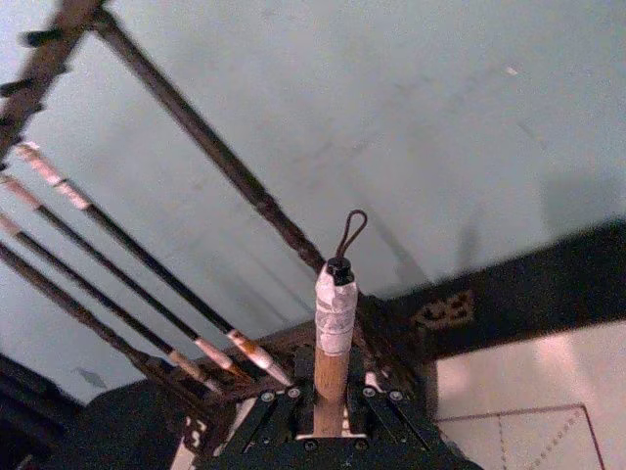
So how far away from us is the point at column 414, row 182 in this picture, in inches? Roughly is fine.
13in.
At what distance from the camera does the point at column 209, row 180 appear, in inches? Roughly is fine.
I'd estimate 15in.
I need to know which of the point at column 249, row 227 and the point at column 446, row 306 is farther from the camera.
The point at column 249, row 227 lies farther out.
Work out how far the point at column 412, row 293 is from the camera's viewpoint. Give it in inches. Roughly is fine.
It's about 16in away.
Find the distance between the point at column 228, row 195 and the camera. Give it in inches. Roughly is fine.
Estimated at 15in.
